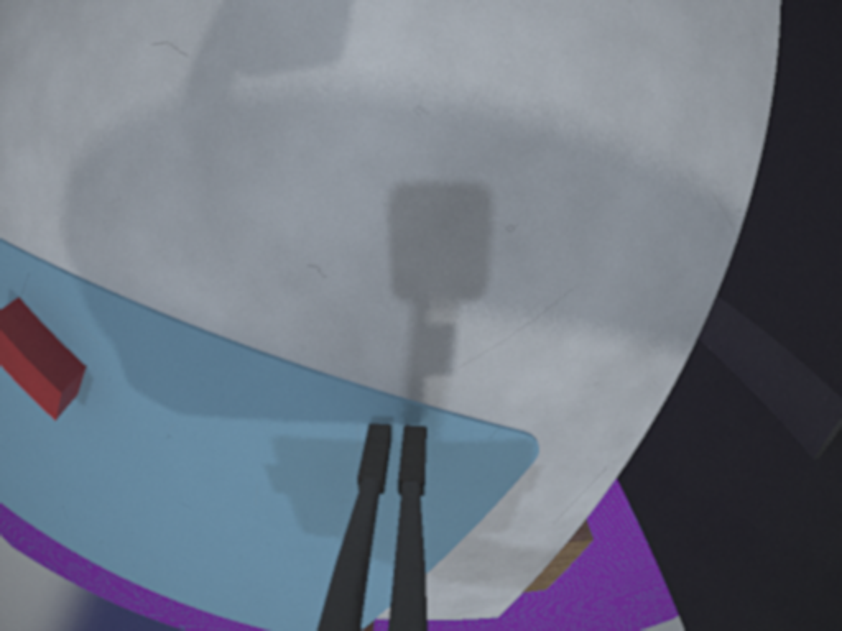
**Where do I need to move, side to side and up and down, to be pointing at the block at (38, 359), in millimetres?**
Slide 154 mm to the left and 35 mm up.

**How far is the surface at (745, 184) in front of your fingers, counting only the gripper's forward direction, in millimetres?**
16 mm from the fingertips.

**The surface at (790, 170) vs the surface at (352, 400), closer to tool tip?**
Closer one's the surface at (352, 400).

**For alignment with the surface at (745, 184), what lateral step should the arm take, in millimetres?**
Roughly 134 mm to the right for the surface at (745, 184).

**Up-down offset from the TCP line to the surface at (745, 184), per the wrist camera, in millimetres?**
Approximately 98 mm up.

